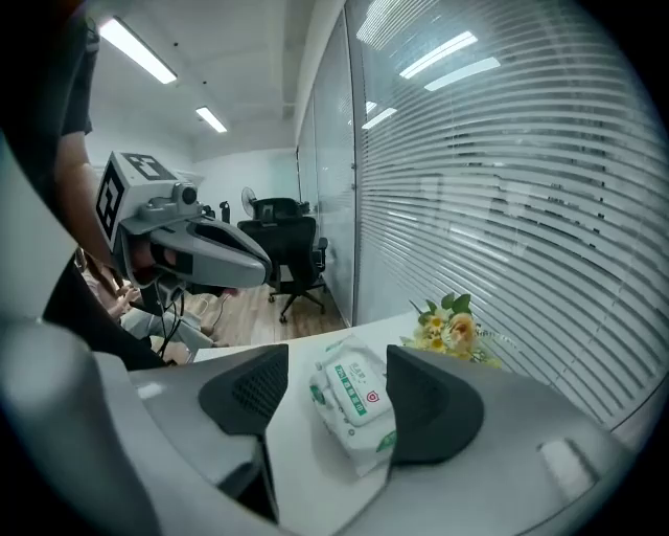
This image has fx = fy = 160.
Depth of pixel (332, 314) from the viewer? 1509 mm
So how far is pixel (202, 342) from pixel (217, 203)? 4715 mm
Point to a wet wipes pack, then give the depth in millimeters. (355, 404), 176 mm
